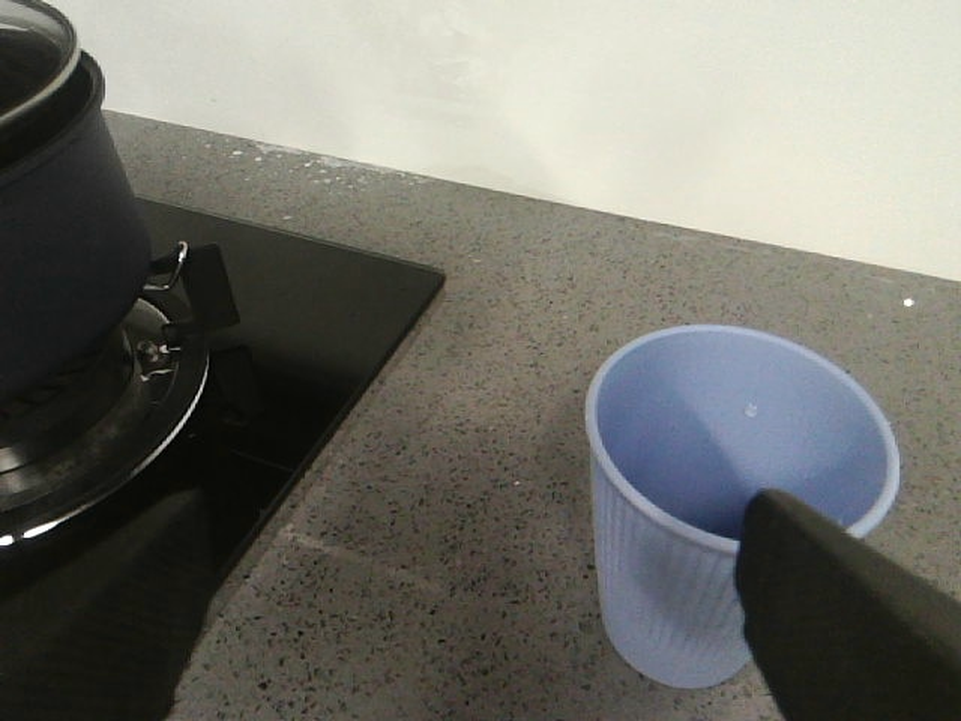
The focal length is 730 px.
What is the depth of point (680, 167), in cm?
44.3
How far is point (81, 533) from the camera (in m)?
0.30
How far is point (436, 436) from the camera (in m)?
0.34
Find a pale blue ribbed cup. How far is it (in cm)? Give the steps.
Location: (719, 449)
Endpoints: (599, 593), (822, 357)
Size in pixels = √((822 − 599)² + (593 − 357)²) = 325 px
True size ≈ 10.2 cm
Distance = focal length × true size ÷ size in pixels = 730 × 10.2 ÷ 325 = 22.9 cm
